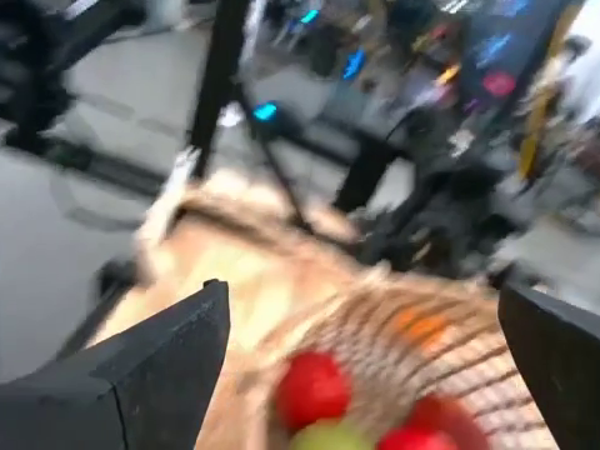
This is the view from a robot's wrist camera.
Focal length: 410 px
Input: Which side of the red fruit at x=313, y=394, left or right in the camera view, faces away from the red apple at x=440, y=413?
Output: left
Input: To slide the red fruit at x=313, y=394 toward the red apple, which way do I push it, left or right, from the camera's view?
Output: right
